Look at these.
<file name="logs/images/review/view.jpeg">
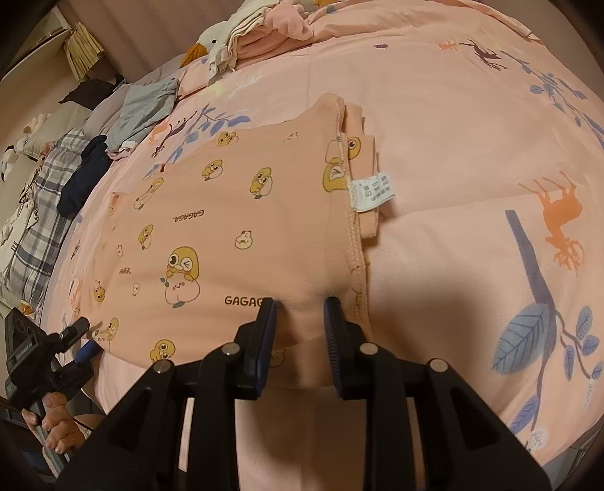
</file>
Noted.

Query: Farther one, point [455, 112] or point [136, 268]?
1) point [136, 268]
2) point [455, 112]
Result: 1) point [136, 268]
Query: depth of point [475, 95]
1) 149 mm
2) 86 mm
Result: 1) 149 mm
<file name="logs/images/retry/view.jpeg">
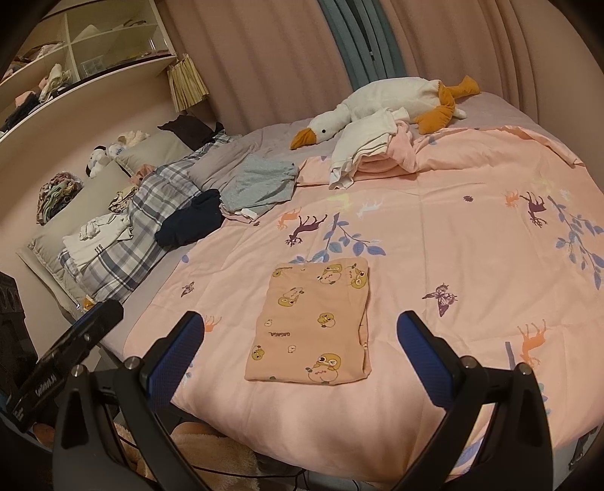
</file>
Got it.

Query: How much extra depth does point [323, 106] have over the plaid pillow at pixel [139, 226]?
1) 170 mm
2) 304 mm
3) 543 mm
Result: 3) 543 mm
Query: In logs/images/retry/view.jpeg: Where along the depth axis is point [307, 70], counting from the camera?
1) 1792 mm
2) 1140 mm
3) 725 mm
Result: 2) 1140 mm
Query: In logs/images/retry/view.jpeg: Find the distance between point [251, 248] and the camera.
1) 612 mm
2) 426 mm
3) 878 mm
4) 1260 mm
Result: 1) 612 mm
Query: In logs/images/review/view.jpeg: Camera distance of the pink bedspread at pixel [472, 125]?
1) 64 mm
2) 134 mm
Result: 2) 134 mm
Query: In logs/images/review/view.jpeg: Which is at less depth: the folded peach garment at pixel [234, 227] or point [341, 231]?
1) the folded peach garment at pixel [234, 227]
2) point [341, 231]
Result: 2) point [341, 231]
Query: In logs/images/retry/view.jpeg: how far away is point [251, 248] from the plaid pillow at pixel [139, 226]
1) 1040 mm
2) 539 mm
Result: 2) 539 mm
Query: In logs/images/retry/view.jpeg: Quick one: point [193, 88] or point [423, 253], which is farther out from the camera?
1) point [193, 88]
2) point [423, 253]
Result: 1) point [193, 88]
